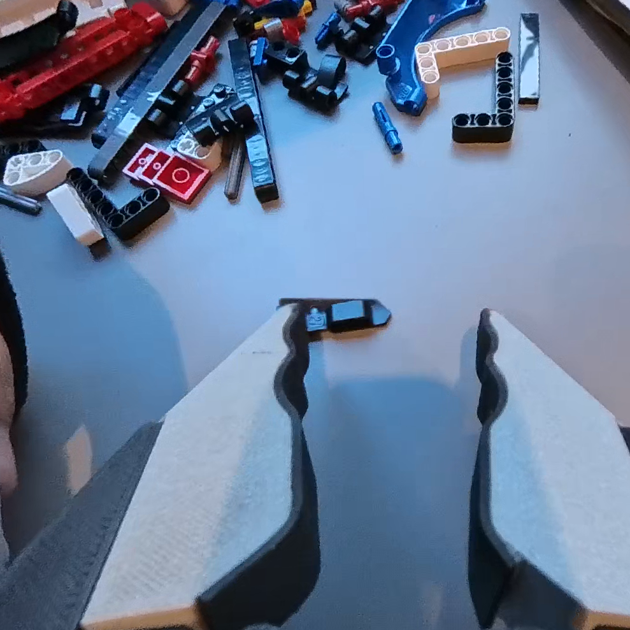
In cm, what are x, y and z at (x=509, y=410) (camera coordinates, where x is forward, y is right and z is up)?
(9.0, 3.7, -1.8)

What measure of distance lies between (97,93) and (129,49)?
0.04 meters

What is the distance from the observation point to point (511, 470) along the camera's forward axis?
0.253 ft

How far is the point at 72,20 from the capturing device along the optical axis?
9.82 inches

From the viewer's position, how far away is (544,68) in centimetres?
20.9

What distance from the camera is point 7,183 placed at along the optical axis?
0.23 metres

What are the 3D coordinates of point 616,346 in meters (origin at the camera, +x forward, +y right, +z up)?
(0.151, 0.098, -0.011)

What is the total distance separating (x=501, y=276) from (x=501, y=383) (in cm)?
8.4

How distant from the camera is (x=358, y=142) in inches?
8.41

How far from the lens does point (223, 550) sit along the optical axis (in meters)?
0.07

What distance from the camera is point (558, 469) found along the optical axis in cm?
7.6

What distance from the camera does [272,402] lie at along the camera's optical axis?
99mm

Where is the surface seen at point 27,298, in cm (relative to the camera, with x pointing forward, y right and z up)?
(21.5, -10.5, 0.4)

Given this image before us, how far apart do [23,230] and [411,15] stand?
7.09 inches

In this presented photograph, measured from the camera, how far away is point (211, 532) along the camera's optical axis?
73 millimetres
